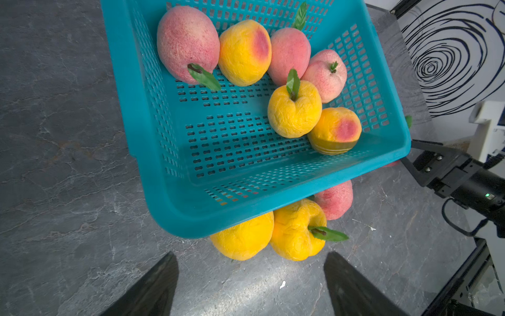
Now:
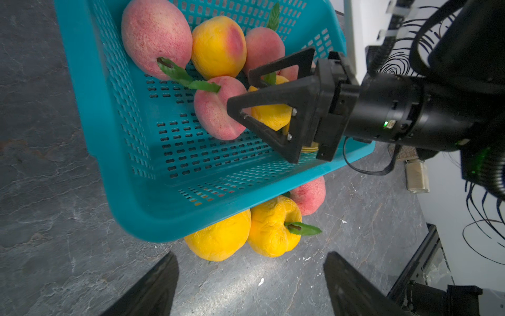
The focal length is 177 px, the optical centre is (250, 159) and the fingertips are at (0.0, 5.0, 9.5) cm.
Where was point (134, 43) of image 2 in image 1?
[167, 51]
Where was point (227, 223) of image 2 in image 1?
[251, 224]
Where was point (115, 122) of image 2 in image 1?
[152, 125]
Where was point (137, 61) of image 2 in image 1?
[170, 68]
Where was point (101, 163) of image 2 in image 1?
[140, 162]
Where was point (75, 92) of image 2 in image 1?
[119, 99]
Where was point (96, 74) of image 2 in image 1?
[137, 82]
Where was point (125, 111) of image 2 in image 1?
[159, 115]
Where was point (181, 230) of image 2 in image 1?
[207, 228]
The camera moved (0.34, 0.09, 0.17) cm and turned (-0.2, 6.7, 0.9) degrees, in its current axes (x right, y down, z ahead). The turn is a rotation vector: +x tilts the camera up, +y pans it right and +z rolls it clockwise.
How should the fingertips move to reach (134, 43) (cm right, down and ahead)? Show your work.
Match in image 1: (167, 51)
Lens distortion: small
Without the rotation = (167, 51) rotated by (0.2, -6.7, -0.9) degrees = (138, 45)
Shift in x = 138 - 134 = 4 px, too small to triangulate
Estimated depth ~ 17.6 cm
Right of the camera ~ -11.6 cm
Down from the camera ~ -10.9 cm
From the fingertips = (right, down, depth) - fingertips = (-11.6, -10.9, 17.6) - (0.0, 5.0, 9.5) = (-11.6, -15.9, 8.1) cm
Would the fingertips close on that exact spot? no
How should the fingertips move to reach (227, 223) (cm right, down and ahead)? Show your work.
Match in image 1: (251, 224)
Lens distortion: small
Without the rotation = (251, 224) rotated by (0.2, -6.7, -0.9) degrees = (231, 224)
Shift in x = 231 - 227 = 4 px, too small to triangulate
Estimated depth ~ 17.4 cm
Right of the camera ~ -2.2 cm
Down from the camera ~ 5.8 cm
From the fingertips = (right, down, depth) - fingertips = (-2.2, 5.8, 17.4) - (0.0, 5.0, 9.5) = (-2.2, 0.8, 7.9) cm
Would the fingertips close on that exact spot? no
